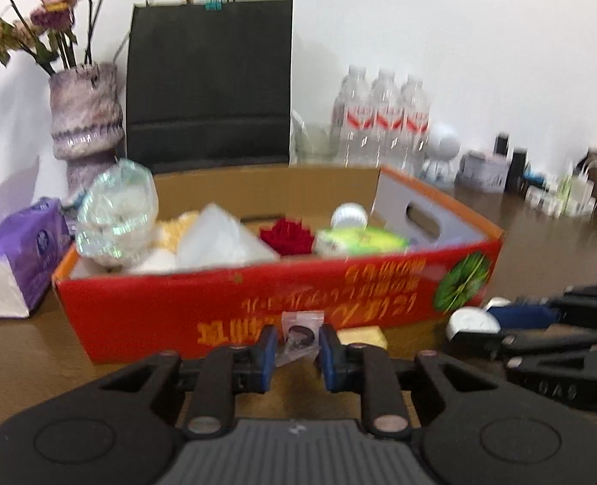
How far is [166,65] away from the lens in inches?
15.47

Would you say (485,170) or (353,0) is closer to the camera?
(353,0)

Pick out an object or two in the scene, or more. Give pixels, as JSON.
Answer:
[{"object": "small clear packet", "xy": [300, 337]}]

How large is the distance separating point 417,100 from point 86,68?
1.966 ft

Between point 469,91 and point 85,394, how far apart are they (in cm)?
82.4

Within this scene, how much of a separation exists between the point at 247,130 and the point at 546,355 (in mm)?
460

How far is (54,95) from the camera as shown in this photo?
0.353 metres

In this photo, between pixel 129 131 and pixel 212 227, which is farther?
pixel 129 131

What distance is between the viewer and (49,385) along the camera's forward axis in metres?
0.156

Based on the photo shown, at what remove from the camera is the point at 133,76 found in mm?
382

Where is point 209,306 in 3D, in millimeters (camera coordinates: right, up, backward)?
(-52, -38, -180)

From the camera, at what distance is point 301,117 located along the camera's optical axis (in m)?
0.585

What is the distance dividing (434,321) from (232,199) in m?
0.272

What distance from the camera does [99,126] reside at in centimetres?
40.7

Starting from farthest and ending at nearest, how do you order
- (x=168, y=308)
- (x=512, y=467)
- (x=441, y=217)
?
1. (x=441, y=217)
2. (x=168, y=308)
3. (x=512, y=467)

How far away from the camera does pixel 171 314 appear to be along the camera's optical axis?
176mm

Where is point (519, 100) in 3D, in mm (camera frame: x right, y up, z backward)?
(594, 392, -645)

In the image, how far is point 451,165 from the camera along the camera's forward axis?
0.639 m
